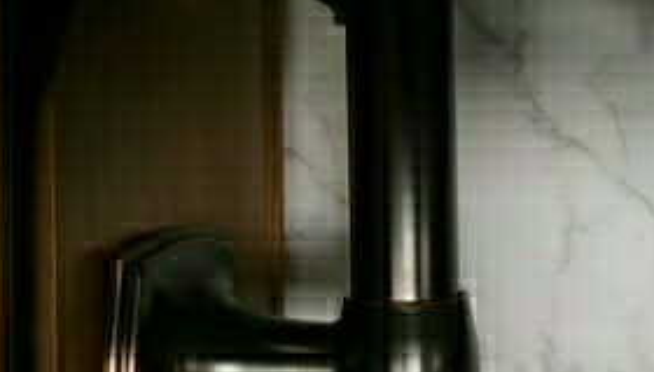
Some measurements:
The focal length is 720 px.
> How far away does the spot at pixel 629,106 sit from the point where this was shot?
Approximately 19.9 centimeters.
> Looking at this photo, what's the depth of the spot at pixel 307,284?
It's about 22.2 centimeters away.
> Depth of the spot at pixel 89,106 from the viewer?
12.5 centimeters, roughly.
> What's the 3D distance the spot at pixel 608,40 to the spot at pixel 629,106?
Roughly 2.0 centimeters.
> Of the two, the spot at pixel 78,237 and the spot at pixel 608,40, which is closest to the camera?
The spot at pixel 78,237 is closest.
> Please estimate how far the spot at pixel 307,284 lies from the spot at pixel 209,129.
About 7.0 centimeters, straight-line.
